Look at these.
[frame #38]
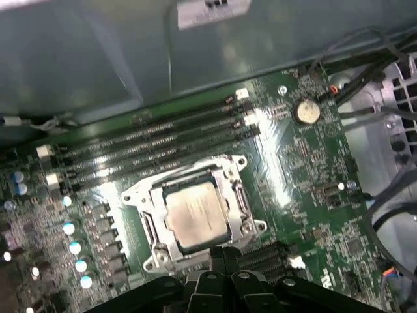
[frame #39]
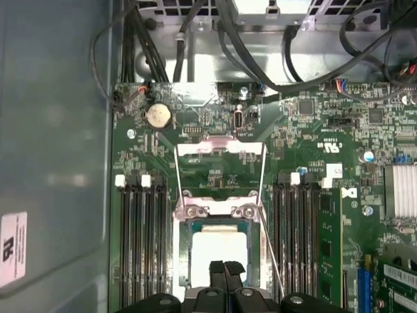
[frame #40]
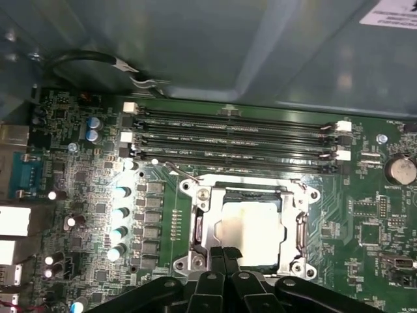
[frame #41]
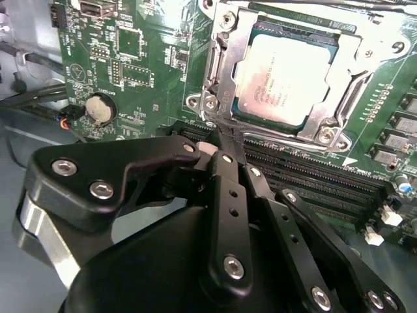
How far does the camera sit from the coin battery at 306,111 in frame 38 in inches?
About 8.4 inches.

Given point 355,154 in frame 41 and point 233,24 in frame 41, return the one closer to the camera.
Point 233,24 in frame 41, I think.

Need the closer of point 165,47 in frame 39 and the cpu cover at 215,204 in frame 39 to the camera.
the cpu cover at 215,204 in frame 39

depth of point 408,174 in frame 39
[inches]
Close to 8.8 inches.

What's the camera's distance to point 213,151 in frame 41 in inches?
5.0 inches.

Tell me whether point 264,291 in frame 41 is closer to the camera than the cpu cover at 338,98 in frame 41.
Yep

